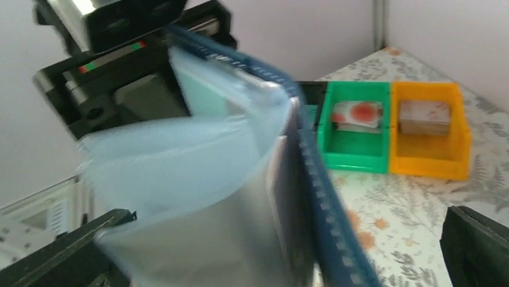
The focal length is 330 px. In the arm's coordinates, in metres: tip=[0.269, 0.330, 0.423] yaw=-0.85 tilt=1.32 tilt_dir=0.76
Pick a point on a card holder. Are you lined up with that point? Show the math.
Card holder: at (328, 198)
Going straight down, the gripper lands at: (292, 225)
Gap right in the picture ≈ 0.012 m
Gap up in the picture ≈ -0.008 m (measured parallel to the ground, though from here the point appears above the landing spot)
Picture right, in the arm's axes = (cos(yaw), sin(yaw)) = (cos(-0.85), sin(-0.85)) = (0.660, -0.751)
Picture up, in the arm's axes = (-sin(yaw), cos(yaw)) = (0.751, 0.660)
Move = gap right * picture right + gap up * picture up = 0.012 * (0.660, -0.751) + (-0.008) * (0.751, 0.660) = (0.002, -0.014) m
New position = tip + move = (0.269, 0.330) + (0.002, -0.014) = (0.271, 0.316) m
Distance to move = sqrt(0.002^2 + (-0.014)^2) = 0.014 m
Lined up (within 0.02 m)? 0.014 < 0.02, so yes
